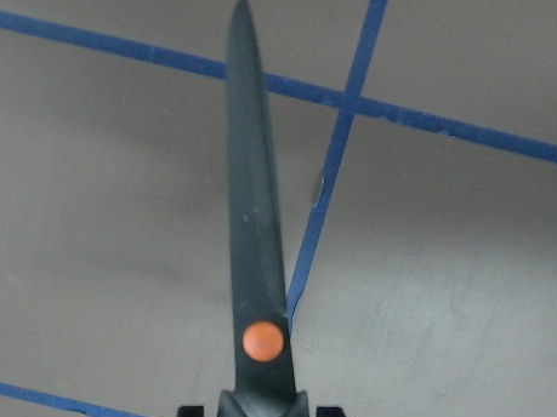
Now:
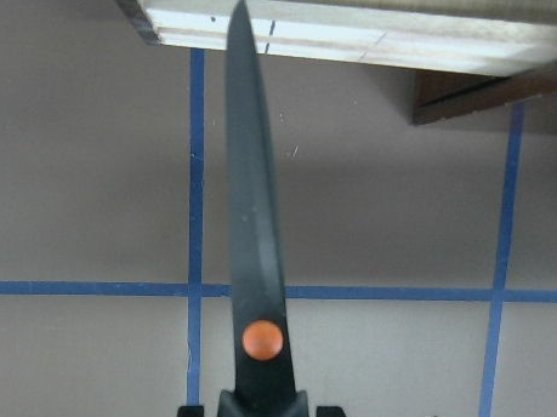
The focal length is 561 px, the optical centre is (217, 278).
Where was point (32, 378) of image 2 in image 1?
[133, 171]
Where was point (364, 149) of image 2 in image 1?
out of view
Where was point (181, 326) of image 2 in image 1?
[322, 146]
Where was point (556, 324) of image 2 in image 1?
out of view
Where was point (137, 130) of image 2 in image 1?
out of view
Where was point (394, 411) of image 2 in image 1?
[553, 312]
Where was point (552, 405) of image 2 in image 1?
out of view
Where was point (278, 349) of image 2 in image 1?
moved
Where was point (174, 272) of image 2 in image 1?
[331, 74]
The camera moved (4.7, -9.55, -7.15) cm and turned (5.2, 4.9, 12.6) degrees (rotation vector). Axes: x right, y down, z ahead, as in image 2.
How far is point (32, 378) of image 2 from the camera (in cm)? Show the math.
Same point in image 1: (133, 171)
Lens distortion: small
Without the rotation = (133, 171) rotated by (-5.2, -4.9, -12.6) degrees = (69, 247)
Disparity in y = 247 - 378 = -131 px
Pixels from centre = 247 - 278 = -31 px
Depth = (focal length × move down - pixels from centre × move ahead) / disparity = (561 × (-9.55) - (-31) × (-7.15)) / (-131) = (-5357.55 - 221.65) / (-131) = -5579.2 / (-131) = 42.6 cm
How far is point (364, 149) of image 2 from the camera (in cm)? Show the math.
Same point in image 1: out of view, so can't triangulate
Depth ≈ 41.9 cm
